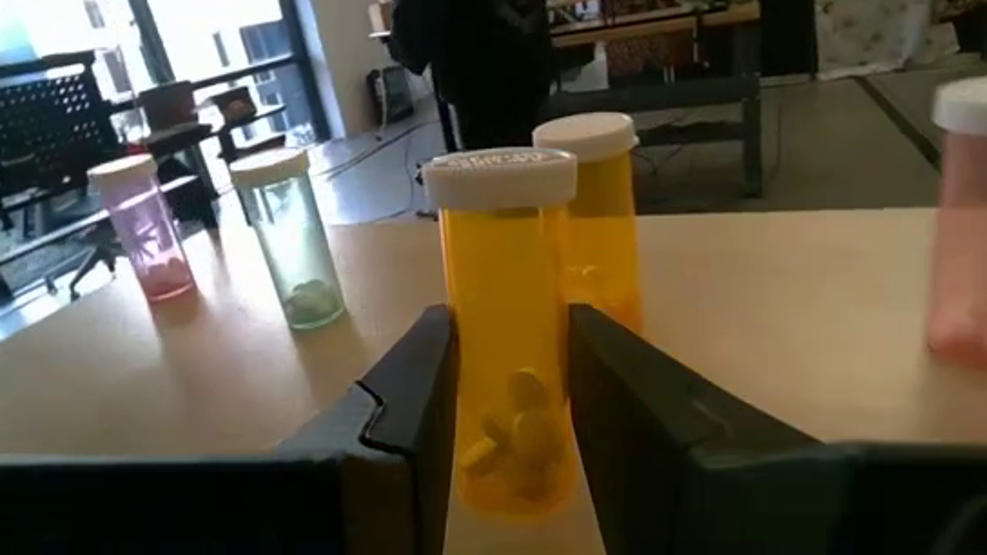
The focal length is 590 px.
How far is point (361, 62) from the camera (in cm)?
538.9
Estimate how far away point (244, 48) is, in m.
4.675
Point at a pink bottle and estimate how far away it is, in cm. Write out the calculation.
Location: (149, 229)
Edges: (117, 160), (164, 299)
Apparent size = √((164 - 117)² + (299 - 160)²) = 147 px
Physical size ≈ 6.6 cm
Distance = focal length · physical size / apparent size = 590 · 6.6 / 147 = 26.5 cm
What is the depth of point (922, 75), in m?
3.975
